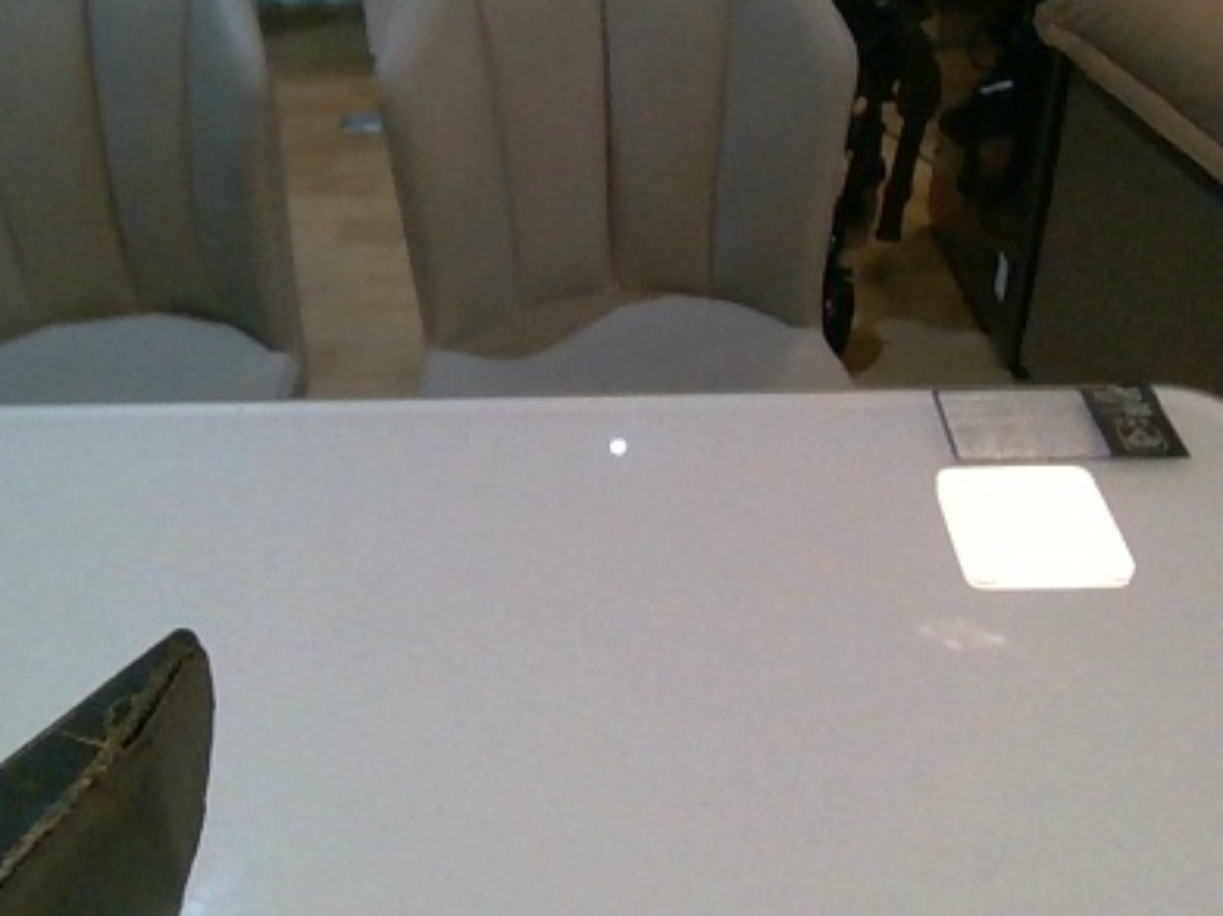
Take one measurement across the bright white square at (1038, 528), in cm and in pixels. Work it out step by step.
Real size ≈ 9.3 cm
Opposite edges: (949, 528), (1118, 528)
Size in the image = 1118 - 949 = 169 px
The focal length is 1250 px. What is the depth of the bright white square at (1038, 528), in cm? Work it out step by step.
Depth = focal length * real size / size in the image = 1250 * 9.3 / 169 = 68.8 cm
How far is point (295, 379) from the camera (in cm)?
125.5
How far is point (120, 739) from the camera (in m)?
0.084
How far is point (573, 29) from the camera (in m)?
1.112
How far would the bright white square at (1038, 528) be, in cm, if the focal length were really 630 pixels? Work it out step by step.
Depth = focal length * real size / size in the image = 630 * 9.3 / 169 = 34.7 cm
